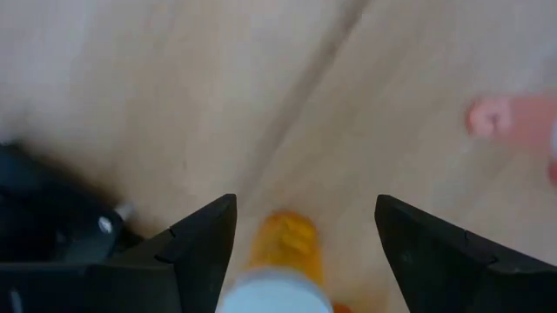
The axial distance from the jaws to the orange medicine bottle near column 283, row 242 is 0.8 inches.
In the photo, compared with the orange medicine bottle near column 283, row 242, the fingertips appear higher.
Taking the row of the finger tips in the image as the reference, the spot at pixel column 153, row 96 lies above it.
